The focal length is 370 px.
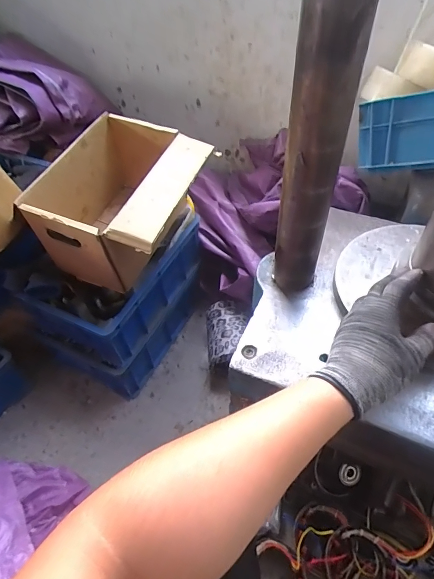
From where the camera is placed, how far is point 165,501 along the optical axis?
0.918ft

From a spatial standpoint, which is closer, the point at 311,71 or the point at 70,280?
the point at 311,71

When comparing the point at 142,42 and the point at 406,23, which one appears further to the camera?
the point at 142,42

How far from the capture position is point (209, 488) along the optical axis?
0.292m

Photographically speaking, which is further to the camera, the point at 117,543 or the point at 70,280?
the point at 70,280

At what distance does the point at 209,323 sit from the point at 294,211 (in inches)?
21.54

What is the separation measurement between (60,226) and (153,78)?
25.84 inches

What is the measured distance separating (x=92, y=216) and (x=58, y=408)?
484 mm

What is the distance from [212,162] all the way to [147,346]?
614 mm

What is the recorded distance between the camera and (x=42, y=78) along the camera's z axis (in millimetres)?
895

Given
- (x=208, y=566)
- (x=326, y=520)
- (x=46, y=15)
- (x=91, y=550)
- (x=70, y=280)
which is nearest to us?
(x=91, y=550)

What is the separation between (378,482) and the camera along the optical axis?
0.721 m

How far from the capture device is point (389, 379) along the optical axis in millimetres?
361

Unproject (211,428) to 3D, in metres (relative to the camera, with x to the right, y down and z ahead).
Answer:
(-0.005, 0.129, 0.341)

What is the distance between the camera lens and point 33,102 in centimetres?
89.3

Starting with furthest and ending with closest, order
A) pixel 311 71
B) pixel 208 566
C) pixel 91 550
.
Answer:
pixel 311 71, pixel 208 566, pixel 91 550

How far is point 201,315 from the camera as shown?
1.078 meters

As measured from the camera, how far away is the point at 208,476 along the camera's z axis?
0.295 m

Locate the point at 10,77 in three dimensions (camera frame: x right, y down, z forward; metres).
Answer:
(-0.489, -0.502, 0.873)

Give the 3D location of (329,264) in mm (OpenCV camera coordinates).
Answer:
(186, -41, 608)

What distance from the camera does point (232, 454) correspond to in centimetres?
31.3

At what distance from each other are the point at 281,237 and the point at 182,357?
57.6 centimetres

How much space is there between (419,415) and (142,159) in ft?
2.701
